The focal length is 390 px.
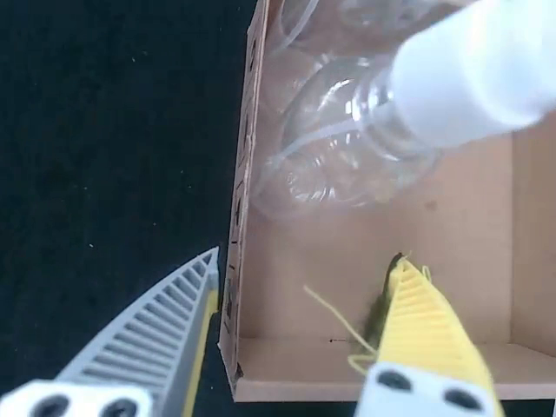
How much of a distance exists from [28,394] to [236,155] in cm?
13.0

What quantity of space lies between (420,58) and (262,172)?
0.114m

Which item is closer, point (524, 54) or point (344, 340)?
point (524, 54)

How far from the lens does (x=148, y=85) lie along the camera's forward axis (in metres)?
0.181

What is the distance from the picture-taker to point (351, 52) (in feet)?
0.643

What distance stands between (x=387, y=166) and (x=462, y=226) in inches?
1.98

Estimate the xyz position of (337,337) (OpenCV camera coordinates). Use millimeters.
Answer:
(33, 62, 183)

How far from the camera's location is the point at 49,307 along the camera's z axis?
161 millimetres

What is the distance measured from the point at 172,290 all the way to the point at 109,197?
0.259 ft

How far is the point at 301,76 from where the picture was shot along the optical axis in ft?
0.640

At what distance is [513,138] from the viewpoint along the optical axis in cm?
21.8

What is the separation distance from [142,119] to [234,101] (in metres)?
0.043

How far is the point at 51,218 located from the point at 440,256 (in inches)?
7.16

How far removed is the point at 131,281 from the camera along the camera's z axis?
6.63 inches

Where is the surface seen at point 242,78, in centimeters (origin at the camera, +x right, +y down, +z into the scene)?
(-1.2, -6.0, 19.0)

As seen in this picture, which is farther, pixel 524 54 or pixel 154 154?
pixel 154 154

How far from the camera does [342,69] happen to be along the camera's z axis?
7.73 inches

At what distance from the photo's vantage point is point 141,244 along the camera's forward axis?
17.1cm

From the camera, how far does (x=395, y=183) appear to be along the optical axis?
0.200 meters

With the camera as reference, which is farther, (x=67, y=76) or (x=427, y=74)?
(x=67, y=76)

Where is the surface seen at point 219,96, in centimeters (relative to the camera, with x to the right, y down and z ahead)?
(-2.3, -5.0, 18.7)
